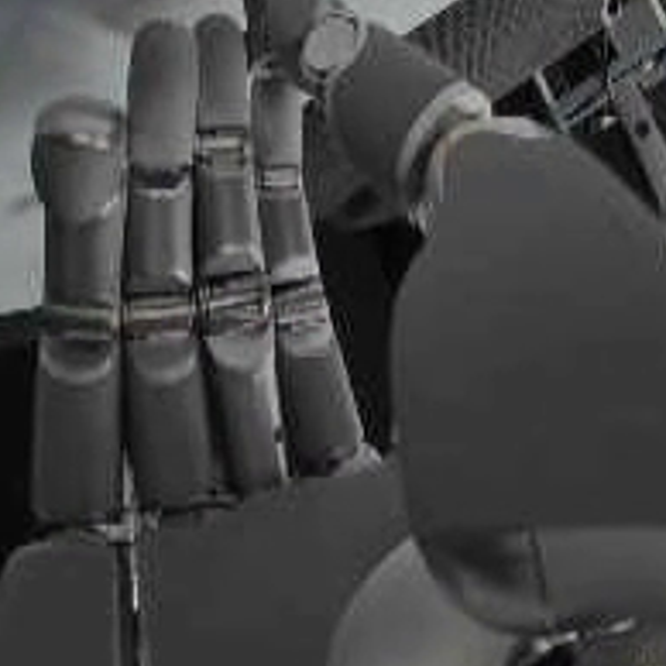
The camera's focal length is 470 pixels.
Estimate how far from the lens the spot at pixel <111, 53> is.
12.4 cm
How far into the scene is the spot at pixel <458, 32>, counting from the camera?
27.7 cm
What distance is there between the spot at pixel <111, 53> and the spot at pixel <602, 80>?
120.4 cm
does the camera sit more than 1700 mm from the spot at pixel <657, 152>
No
